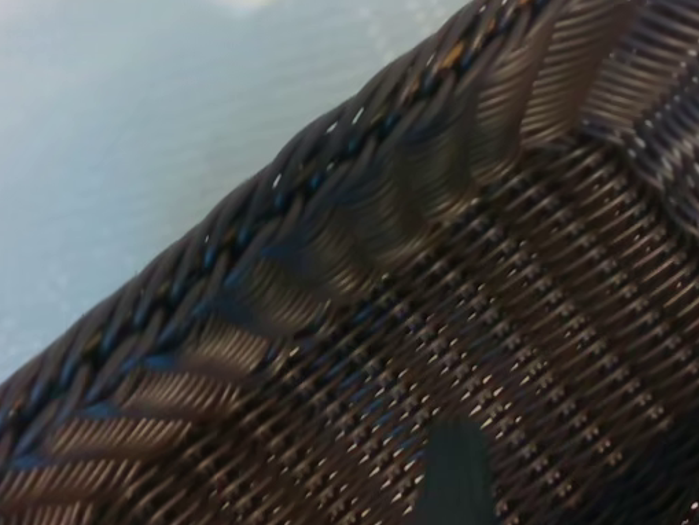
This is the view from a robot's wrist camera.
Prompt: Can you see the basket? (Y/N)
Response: Y

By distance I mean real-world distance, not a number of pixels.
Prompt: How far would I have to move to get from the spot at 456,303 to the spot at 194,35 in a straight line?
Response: About 14.0 cm.

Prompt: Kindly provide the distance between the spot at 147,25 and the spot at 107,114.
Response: approx 3.7 cm

